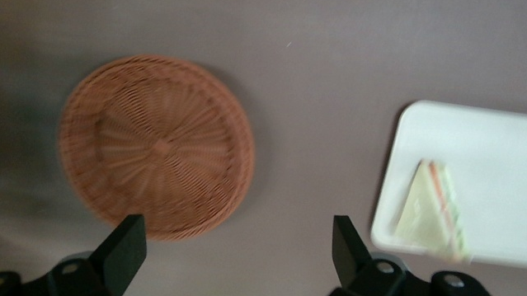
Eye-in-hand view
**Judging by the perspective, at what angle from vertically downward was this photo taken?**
19°

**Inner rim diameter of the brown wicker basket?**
10.7 inches

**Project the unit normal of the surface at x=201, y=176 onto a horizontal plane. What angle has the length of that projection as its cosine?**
89°

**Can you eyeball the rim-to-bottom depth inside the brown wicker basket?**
1.8 inches

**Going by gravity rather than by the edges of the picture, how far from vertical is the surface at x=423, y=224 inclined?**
63°

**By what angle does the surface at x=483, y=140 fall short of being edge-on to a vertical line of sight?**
90°

